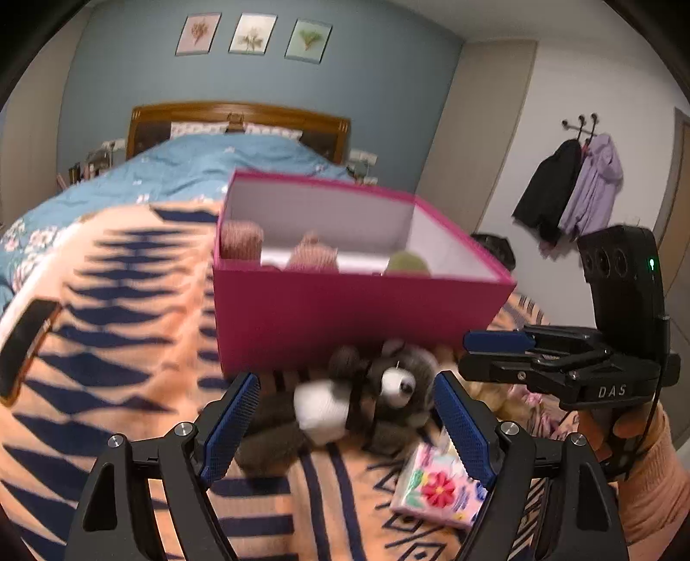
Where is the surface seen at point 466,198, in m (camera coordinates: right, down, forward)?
(0.937, -0.829, 1.813)

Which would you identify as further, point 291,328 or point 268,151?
point 268,151

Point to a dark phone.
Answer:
(26, 345)

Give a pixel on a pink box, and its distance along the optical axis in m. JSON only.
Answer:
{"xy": [345, 319], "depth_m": 0.196}

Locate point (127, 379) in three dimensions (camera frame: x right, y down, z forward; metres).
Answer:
(-0.179, 0.061, 0.155)

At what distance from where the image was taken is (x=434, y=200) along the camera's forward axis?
2.15 meters

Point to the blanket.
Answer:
(108,345)

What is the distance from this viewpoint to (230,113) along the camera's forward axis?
1.44 m

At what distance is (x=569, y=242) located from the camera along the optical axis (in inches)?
43.04

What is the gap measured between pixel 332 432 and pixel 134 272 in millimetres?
302

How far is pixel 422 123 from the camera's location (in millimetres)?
1937

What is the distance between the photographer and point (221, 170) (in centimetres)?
98.4

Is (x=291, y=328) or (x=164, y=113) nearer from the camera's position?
(x=291, y=328)

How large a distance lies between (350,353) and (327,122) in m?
2.15

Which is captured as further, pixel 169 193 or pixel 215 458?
pixel 169 193

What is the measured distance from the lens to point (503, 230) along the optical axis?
60.93 inches

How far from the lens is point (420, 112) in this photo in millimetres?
1862

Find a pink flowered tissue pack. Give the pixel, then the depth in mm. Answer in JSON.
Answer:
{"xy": [435, 487], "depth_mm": 142}

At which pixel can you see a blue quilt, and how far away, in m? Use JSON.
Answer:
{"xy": [194, 168], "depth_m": 0.972}

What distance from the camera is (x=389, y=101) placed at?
1.75 m

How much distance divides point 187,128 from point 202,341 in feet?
6.36

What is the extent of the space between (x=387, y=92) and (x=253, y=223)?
7.184 feet
